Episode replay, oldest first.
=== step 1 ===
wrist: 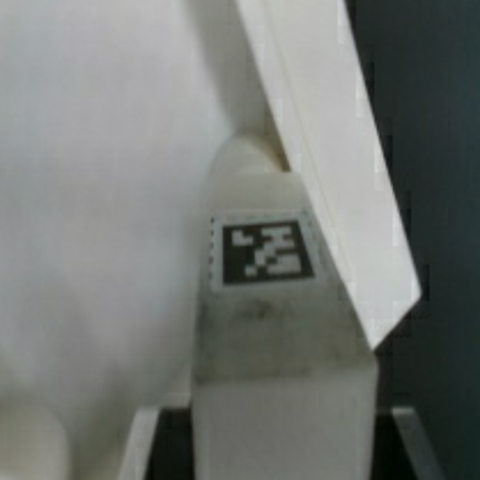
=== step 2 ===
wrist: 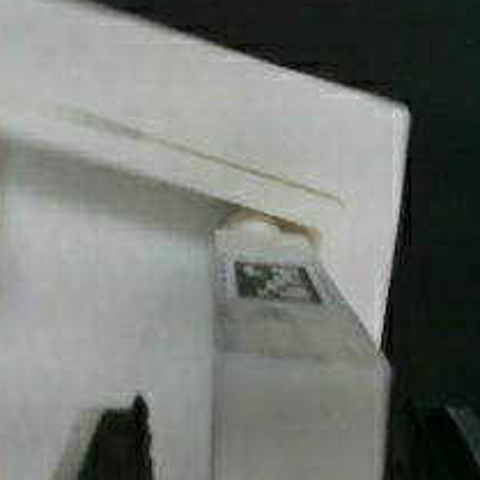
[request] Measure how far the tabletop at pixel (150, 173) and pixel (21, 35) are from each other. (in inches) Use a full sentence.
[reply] The straight-line distance between the tabletop at pixel (150, 173) and pixel (21, 35) is 1.8 inches.
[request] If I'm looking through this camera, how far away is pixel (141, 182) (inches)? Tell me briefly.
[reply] Pixel (141, 182) is at a depth of 5.8 inches.
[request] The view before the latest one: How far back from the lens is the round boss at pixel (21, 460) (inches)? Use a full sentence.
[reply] The round boss at pixel (21, 460) sits 5.9 inches from the camera.
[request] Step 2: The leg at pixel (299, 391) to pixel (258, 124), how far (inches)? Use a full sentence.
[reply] From the leg at pixel (299, 391) to pixel (258, 124) it is 2.6 inches.
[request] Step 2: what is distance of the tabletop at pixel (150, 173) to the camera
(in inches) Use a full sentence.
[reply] Looking through the camera, the tabletop at pixel (150, 173) is about 4.7 inches away.
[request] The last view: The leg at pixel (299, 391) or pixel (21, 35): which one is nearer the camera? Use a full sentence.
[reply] Between the leg at pixel (299, 391) and pixel (21, 35), the one more in the foreground is the leg at pixel (299, 391).
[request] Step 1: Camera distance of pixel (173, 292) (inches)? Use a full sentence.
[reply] Seen from the camera, pixel (173, 292) lies at a depth of 6.1 inches.
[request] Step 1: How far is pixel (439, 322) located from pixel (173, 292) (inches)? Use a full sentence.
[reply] The direct distance between pixel (439, 322) and pixel (173, 292) works out to 4.9 inches.
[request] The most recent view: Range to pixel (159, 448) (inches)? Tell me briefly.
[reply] Measured from the camera, pixel (159, 448) is 6.3 inches away.
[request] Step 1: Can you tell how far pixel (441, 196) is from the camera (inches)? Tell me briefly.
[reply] Measured from the camera, pixel (441, 196) is 6.1 inches away.
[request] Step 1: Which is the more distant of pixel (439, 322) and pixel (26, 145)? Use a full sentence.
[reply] Of pixel (439, 322) and pixel (26, 145), the camera is farther from pixel (439, 322).
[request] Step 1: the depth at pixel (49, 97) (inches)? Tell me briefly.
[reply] The range from the camera to pixel (49, 97) is 5.3 inches.
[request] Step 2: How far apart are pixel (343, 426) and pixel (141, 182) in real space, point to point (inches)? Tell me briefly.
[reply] The distance of pixel (343, 426) from pixel (141, 182) is about 4.1 inches.
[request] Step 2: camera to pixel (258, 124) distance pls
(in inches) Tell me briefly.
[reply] The depth at pixel (258, 124) is 4.7 inches.
